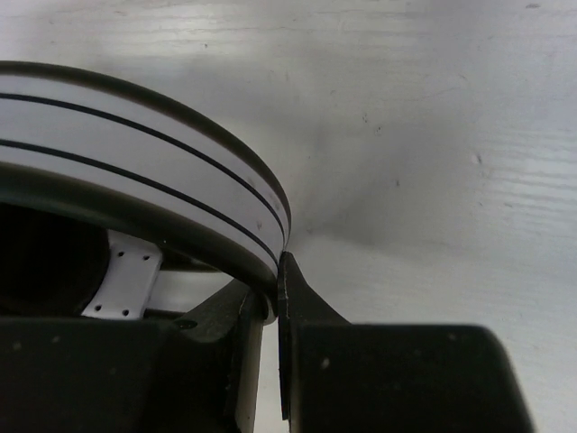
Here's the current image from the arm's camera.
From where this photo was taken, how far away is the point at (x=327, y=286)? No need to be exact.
The depth is 18 centimeters.
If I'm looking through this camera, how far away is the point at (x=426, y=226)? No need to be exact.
That's 15 centimeters.
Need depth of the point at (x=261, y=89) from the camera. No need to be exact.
Approximately 15 centimeters.
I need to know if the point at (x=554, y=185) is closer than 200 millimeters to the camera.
yes
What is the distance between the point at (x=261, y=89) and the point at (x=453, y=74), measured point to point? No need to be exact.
Estimated: 7 centimeters.
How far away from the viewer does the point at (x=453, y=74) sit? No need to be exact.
About 12 centimeters from the camera.
